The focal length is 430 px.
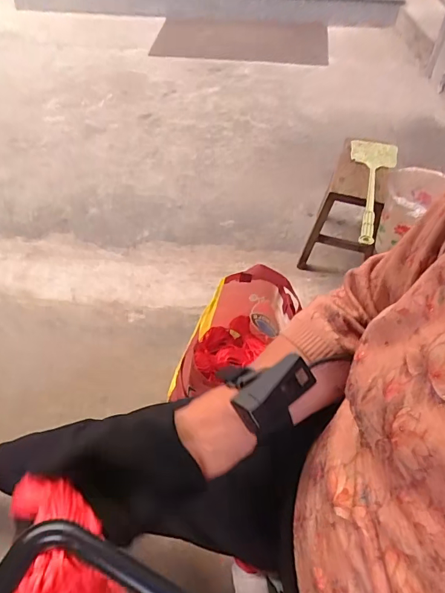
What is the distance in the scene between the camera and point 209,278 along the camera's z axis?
1258mm

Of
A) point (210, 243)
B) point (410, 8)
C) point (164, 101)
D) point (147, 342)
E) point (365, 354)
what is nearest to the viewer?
point (365, 354)

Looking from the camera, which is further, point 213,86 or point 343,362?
point 213,86

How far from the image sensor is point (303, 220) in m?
1.397

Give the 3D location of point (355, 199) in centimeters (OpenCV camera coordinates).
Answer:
(31.9, -23.2, 101.8)

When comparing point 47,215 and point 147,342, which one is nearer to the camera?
point 147,342

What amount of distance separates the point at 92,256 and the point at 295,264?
24.85 inches

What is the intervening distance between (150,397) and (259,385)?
73.2cm

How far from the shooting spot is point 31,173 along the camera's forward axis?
65.84 inches

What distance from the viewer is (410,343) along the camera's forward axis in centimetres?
25.8

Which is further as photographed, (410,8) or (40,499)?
(410,8)

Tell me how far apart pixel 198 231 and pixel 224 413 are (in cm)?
110.1

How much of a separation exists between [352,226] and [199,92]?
39.29 inches

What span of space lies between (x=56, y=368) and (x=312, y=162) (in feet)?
4.001

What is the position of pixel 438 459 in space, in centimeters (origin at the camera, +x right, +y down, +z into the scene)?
(10.7, 8.1, 21.1)

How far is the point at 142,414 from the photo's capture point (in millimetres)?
608

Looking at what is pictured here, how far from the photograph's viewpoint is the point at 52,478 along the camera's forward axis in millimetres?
335

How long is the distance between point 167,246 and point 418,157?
1.156 metres

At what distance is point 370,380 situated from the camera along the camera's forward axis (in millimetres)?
272

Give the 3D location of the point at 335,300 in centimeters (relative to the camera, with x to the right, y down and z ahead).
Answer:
(10.9, 0.4, 41.2)

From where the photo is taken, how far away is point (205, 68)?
2003mm

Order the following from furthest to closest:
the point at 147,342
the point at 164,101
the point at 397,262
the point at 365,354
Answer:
the point at 164,101, the point at 147,342, the point at 397,262, the point at 365,354

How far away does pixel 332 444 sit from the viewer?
1.089 ft
